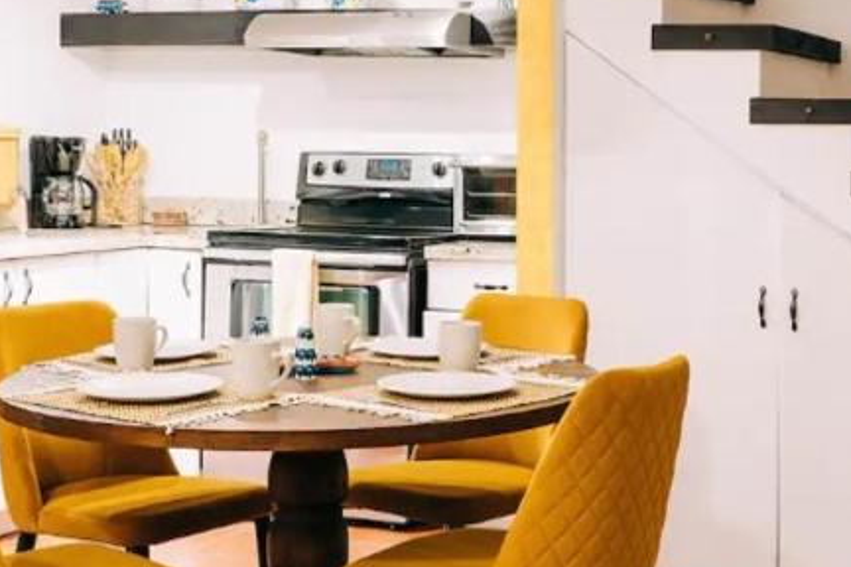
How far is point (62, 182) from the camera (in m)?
6.617
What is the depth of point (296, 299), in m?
3.963
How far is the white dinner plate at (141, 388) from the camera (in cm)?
325.8
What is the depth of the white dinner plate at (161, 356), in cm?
378.7
